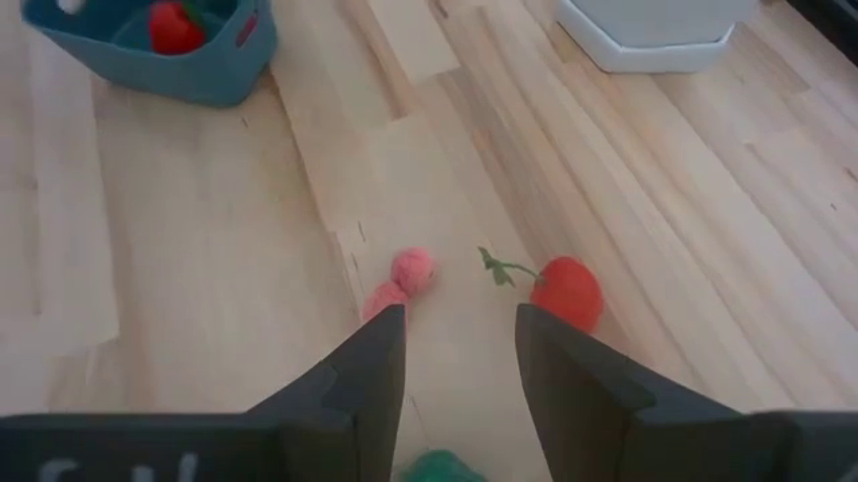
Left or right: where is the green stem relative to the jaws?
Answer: right
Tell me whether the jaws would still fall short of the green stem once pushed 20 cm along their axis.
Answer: No.
